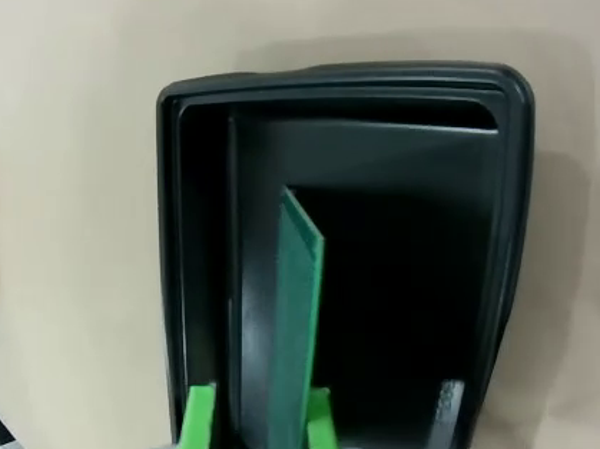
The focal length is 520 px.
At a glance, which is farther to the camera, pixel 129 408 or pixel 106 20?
pixel 129 408

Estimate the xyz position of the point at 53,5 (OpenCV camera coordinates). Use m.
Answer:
(-0.168, -0.160, 0.311)

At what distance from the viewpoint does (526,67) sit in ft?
0.442

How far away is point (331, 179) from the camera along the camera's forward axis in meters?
0.184

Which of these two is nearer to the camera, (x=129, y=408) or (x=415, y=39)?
(x=415, y=39)

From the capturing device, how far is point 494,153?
14.4 centimetres

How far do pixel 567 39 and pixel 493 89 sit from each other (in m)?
0.037

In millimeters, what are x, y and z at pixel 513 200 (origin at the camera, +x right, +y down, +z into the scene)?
(51, -6, 115)

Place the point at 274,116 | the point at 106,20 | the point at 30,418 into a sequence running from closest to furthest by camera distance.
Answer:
the point at 274,116
the point at 106,20
the point at 30,418

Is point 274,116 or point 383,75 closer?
point 383,75

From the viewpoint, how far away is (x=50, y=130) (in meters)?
0.330

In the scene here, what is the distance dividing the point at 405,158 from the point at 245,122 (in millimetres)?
73

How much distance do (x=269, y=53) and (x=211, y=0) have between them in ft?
0.148

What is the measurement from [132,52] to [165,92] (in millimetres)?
87

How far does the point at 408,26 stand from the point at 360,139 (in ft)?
0.139

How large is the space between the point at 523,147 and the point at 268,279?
12.5 centimetres

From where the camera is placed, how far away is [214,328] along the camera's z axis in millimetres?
219

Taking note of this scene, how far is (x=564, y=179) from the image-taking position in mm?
133

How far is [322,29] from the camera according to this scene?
17.8 cm

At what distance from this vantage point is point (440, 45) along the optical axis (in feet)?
0.494

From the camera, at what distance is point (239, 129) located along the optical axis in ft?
0.684

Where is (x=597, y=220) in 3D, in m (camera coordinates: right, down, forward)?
(0.084, -0.003, 0.128)

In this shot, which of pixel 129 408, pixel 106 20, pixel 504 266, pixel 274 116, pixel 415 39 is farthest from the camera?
pixel 129 408
